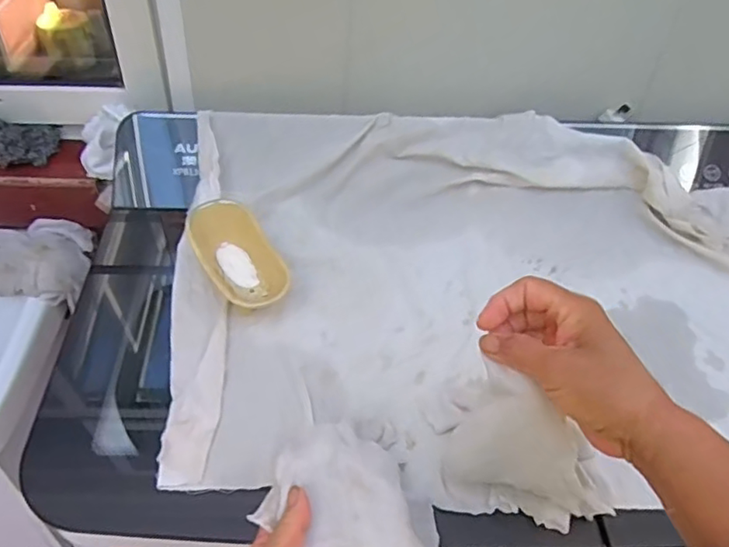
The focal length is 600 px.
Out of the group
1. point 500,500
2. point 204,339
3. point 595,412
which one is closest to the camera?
point 595,412

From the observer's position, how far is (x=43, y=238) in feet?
2.840

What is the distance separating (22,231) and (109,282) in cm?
29.9

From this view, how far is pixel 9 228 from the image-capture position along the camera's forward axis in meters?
0.903

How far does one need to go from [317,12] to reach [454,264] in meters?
0.359

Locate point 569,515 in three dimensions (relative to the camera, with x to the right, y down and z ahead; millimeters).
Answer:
(170, 201, 506)

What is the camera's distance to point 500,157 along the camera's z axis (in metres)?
0.775

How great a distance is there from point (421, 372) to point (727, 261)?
1.350 feet

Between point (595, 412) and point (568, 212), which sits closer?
point (595, 412)

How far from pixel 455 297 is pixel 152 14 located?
533 mm

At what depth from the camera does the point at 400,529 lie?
40.8 centimetres

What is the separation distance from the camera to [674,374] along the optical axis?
2.073 ft

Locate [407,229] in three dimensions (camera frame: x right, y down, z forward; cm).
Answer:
(5.2, -5.3, 72.1)

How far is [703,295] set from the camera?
0.688 m

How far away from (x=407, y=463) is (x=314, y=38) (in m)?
0.533

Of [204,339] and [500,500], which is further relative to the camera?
[204,339]

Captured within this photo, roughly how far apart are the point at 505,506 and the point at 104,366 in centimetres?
42.0

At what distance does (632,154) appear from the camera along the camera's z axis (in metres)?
0.767

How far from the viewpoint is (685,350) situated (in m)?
0.654

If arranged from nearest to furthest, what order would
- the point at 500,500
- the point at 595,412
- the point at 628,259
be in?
1. the point at 595,412
2. the point at 500,500
3. the point at 628,259

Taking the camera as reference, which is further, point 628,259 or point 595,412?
point 628,259

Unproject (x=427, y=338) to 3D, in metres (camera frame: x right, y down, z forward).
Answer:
(0.065, 0.067, 0.623)

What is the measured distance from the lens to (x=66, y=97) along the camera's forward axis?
2.956 ft
